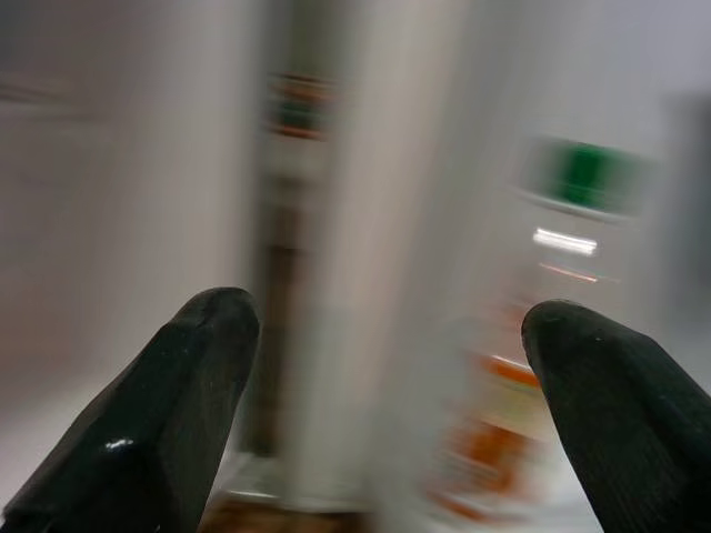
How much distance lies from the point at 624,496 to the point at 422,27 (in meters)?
0.17

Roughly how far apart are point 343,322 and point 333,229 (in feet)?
0.17

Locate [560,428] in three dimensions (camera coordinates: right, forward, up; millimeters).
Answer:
(38, 86, -31)

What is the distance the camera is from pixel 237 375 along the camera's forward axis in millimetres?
85

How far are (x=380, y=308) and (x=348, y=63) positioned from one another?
4.58 inches

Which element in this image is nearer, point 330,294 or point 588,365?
point 588,365

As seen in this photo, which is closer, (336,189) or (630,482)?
(630,482)

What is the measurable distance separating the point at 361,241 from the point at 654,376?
0.523 feet

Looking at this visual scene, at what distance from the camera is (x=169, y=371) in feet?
0.21

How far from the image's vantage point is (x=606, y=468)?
72 mm

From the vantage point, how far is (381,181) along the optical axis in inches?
8.10

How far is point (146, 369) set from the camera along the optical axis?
0.07 meters

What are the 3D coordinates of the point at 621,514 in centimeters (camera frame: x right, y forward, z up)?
(4.0, 6.8, -3.8)

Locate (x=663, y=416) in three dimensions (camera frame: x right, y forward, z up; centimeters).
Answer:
(4.2, 6.2, -2.1)

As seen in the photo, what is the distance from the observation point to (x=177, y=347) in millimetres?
70

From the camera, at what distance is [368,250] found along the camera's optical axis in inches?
8.64

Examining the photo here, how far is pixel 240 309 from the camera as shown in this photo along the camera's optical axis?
0.09m

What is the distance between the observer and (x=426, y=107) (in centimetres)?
19.5

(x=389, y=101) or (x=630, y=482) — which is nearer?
(x=630, y=482)

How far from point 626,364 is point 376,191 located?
0.15 metres
